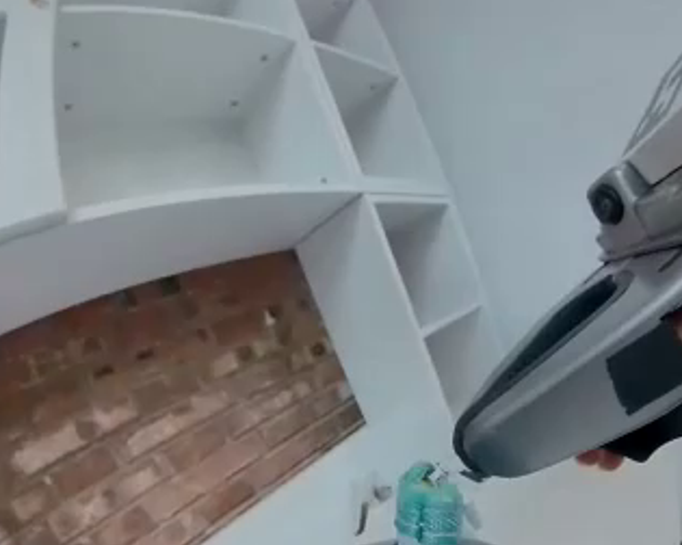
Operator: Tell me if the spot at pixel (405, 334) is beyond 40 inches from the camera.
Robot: No
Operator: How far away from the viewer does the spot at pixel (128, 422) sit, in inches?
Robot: It's roughly 19.4 inches from the lens.
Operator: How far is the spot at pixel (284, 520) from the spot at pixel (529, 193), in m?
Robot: Estimated: 0.831 meters.
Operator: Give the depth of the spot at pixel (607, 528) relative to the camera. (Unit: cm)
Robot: 20.6 centimeters, roughly.
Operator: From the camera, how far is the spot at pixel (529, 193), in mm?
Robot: It's roughly 669 millimeters from the lens.
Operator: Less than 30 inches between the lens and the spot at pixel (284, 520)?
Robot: Yes
